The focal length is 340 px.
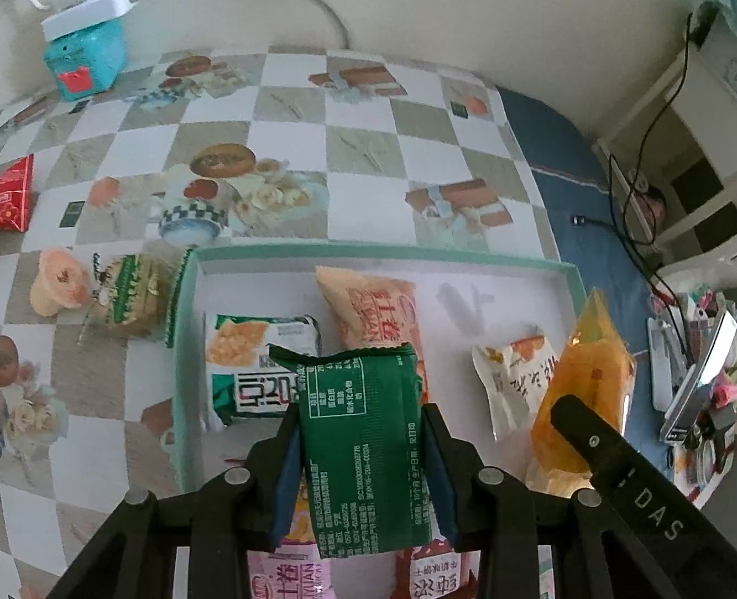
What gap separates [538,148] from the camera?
34.9cm

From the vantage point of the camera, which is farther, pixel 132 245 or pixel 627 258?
pixel 627 258

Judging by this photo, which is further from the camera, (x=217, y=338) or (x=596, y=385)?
(x=217, y=338)

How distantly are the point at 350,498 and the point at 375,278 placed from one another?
12.3 cm

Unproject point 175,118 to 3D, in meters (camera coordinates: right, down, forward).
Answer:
(-0.170, -0.167, 0.238)

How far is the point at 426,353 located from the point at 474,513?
15.4cm

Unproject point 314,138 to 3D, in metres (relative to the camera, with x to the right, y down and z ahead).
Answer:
(-0.044, -0.136, 0.261)

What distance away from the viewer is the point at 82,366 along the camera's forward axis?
15.5 cm

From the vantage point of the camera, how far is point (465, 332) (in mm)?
228

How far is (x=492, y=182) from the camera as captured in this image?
0.294 metres

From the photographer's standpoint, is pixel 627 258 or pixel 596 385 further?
pixel 627 258

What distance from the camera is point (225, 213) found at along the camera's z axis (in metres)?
0.217

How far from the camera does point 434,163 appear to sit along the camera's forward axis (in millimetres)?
283

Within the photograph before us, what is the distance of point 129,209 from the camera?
0.199m

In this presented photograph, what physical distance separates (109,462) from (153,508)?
5.60 inches

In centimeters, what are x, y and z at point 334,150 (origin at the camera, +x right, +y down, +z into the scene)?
(-2.7, -12.3, 26.0)

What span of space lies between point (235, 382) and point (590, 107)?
616 mm

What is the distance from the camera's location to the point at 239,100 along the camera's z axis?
0.261 m

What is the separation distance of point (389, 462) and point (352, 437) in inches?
0.55

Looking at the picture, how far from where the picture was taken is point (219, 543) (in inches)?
1.91

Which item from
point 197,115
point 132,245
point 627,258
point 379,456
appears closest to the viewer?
point 379,456

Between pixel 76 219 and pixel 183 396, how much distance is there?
0.177 meters

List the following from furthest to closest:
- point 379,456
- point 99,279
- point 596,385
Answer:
point 99,279, point 596,385, point 379,456
